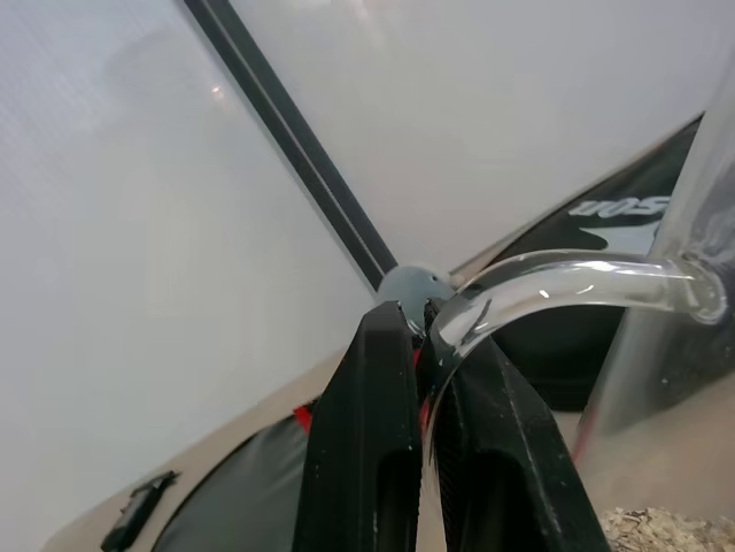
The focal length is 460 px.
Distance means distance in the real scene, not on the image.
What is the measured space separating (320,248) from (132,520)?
43.0cm

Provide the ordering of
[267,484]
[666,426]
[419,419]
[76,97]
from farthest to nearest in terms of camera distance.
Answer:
[76,97] → [267,484] → [666,426] → [419,419]

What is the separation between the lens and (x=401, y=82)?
26.01 inches

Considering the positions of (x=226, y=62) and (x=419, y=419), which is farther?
(x=226, y=62)

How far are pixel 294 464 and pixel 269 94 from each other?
51.6 centimetres

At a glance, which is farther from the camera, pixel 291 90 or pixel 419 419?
pixel 291 90

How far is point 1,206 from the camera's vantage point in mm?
622

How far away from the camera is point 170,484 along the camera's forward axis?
48.6 cm

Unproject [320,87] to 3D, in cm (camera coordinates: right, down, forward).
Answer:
(-6.9, -27.6, 65.7)

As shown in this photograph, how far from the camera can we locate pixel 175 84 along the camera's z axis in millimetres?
643

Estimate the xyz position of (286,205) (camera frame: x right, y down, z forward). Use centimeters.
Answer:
(-12.6, -11.2, 70.4)

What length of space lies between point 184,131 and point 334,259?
11.46 inches

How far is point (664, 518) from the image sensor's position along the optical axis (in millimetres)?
156

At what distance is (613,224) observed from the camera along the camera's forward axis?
35.9 centimetres

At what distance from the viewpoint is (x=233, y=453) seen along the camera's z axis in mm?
422

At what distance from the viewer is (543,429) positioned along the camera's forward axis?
61 millimetres

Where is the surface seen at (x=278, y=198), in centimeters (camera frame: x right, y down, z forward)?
(-13.8, -12.3, 70.0)

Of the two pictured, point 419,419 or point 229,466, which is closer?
point 419,419

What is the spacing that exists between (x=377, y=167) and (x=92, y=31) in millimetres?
431

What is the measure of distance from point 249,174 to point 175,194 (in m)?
0.11

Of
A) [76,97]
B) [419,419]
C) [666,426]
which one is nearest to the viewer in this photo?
[419,419]

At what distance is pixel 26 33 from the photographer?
594 millimetres

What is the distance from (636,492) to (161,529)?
1.383 ft
